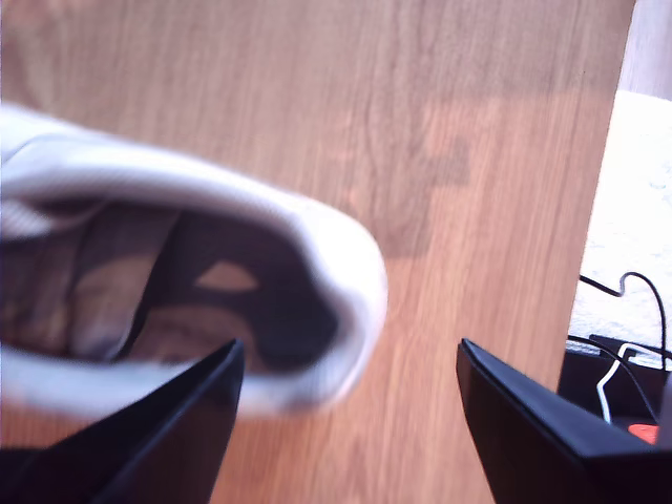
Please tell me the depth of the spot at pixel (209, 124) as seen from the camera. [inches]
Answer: 8.9in
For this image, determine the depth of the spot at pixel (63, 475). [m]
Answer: 0.061m
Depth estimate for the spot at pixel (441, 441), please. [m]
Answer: 0.233m
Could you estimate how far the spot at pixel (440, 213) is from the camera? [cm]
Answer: 23.1cm
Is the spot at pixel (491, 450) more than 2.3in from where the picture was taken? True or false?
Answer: true
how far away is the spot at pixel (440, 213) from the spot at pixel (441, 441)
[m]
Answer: 0.111m
